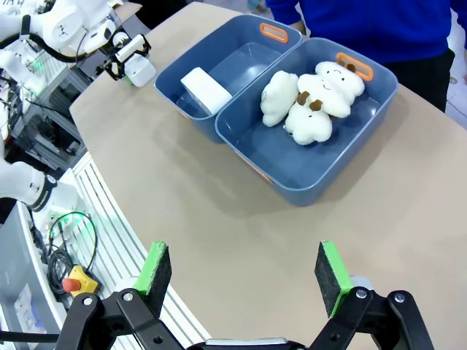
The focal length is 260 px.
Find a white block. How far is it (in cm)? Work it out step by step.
Pixel: (206, 89)
Edge pixels: (194, 100), (215, 80)
Span in the image = √((215 − 194)² + (100 − 80)²) = 29 px
True span ≈ 5.4 cm
Depth = focal length × true span ÷ span in the image = 260 × 5.4 ÷ 29 = 48.4 cm
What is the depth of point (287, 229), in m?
0.412
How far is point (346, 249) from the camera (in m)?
0.371
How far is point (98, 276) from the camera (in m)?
0.642
